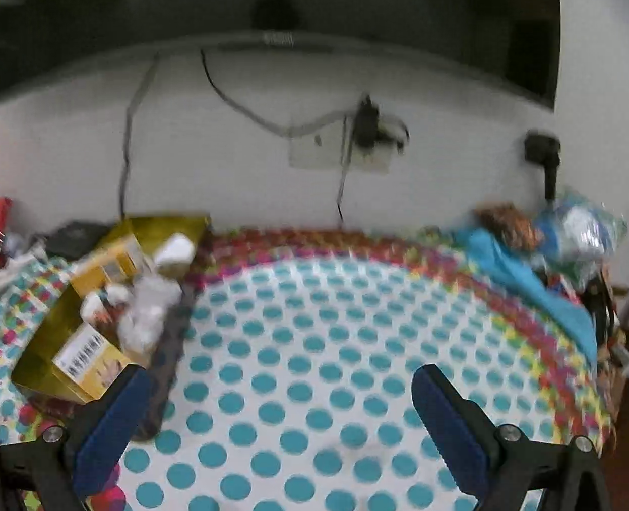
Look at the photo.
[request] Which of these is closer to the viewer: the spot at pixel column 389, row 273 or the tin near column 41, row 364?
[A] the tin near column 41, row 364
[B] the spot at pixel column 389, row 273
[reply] [A] the tin near column 41, row 364
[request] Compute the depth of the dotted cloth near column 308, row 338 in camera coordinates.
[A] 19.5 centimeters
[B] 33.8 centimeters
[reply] [B] 33.8 centimeters
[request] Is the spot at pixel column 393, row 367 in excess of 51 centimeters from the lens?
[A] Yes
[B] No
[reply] [B] No
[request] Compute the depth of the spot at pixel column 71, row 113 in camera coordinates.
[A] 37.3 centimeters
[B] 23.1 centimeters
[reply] [A] 37.3 centimeters
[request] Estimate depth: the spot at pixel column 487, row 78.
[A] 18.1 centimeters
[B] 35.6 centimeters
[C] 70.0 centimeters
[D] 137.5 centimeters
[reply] [B] 35.6 centimeters
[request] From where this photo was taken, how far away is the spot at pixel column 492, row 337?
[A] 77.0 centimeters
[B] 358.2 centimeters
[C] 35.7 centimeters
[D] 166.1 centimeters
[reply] [C] 35.7 centimeters
